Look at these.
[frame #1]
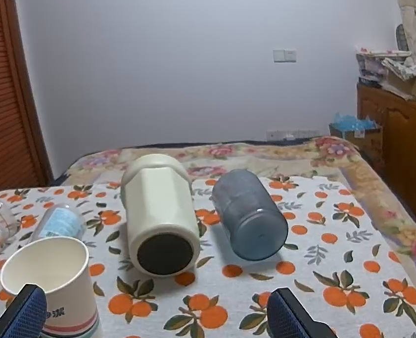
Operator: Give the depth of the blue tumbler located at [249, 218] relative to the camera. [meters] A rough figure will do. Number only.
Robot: 0.29
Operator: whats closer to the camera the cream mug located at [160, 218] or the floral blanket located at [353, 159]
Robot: cream mug
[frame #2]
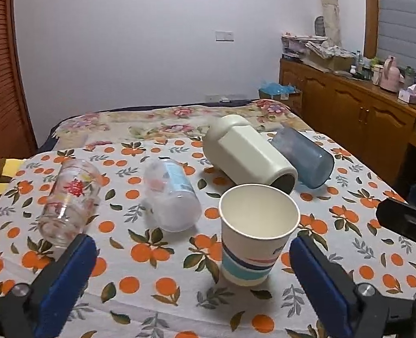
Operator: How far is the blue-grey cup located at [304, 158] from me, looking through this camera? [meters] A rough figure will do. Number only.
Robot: 0.36
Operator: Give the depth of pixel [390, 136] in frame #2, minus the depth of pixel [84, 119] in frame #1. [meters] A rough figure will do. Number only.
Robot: -1.07
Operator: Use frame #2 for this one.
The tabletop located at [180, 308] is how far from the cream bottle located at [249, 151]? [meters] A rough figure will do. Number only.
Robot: 0.21
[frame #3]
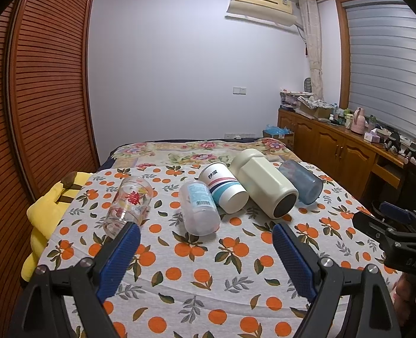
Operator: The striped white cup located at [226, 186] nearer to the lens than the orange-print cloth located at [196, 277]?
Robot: no
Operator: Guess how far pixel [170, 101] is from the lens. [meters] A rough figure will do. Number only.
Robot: 2.03
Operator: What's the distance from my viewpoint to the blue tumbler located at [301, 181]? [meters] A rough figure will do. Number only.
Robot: 0.34
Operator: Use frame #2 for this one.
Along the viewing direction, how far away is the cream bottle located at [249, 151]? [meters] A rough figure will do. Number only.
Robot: 0.32
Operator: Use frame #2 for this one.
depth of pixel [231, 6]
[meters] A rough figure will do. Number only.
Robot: 1.89
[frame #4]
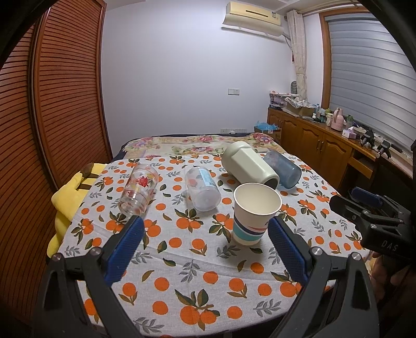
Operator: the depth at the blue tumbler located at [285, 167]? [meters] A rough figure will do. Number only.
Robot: 0.36
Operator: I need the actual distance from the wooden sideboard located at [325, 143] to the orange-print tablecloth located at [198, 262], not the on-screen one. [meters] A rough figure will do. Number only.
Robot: 1.63
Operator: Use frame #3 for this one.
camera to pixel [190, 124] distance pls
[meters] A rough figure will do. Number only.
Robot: 2.21
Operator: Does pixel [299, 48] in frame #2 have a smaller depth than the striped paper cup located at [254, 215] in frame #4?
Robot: no
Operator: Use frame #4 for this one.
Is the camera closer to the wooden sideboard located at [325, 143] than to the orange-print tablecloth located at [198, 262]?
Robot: no
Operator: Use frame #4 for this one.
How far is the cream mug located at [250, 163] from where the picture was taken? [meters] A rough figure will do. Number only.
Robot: 0.33
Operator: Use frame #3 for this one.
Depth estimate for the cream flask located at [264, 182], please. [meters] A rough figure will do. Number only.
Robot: 0.30
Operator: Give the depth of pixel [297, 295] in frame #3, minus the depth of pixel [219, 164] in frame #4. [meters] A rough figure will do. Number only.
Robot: -0.30
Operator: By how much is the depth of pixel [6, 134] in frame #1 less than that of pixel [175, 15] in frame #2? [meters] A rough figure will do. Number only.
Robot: 0.74
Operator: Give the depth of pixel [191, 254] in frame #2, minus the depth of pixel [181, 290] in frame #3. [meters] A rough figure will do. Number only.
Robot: 0.08
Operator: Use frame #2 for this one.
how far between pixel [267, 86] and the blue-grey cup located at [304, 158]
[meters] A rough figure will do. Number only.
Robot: 1.97
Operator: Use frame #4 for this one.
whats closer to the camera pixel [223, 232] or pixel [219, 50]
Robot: pixel [223, 232]
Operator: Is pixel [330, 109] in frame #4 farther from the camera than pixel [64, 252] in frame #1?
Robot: yes
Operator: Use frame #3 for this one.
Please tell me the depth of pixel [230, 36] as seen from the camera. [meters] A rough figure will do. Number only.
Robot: 1.77
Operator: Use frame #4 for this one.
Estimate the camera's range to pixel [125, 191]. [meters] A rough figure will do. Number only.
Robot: 0.26
